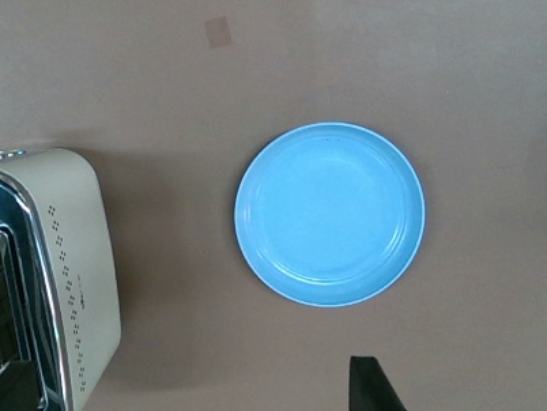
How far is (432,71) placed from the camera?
22.10 inches

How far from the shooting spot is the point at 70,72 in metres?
0.55

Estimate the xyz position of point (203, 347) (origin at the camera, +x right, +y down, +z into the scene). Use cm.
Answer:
(-8.2, 16.3, 61.5)

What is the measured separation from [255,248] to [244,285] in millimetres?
52

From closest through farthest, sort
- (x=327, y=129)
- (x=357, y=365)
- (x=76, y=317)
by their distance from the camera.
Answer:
(x=357, y=365)
(x=76, y=317)
(x=327, y=129)

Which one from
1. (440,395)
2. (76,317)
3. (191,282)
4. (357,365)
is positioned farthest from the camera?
(440,395)

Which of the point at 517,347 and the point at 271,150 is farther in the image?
the point at 517,347

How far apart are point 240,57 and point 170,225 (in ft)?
0.65

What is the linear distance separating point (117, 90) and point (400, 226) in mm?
338

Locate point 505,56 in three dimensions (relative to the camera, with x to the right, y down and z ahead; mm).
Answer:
(242, -157, 561)

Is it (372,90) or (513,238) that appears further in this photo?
(513,238)

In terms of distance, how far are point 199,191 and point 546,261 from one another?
390 mm

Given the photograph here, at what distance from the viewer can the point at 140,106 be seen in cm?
55.5

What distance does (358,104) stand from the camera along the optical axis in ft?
1.85

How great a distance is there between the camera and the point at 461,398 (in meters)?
0.64

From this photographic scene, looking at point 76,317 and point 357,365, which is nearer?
point 357,365

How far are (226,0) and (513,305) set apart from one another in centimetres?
46.0

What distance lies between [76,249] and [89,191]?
0.261ft

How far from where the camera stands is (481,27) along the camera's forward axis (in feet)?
1.82

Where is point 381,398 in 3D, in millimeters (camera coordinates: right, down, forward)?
(25, 45, 129)

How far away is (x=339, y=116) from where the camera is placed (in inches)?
22.30

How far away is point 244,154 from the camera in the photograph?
22.46 inches

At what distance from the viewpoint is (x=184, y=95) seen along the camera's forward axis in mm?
555
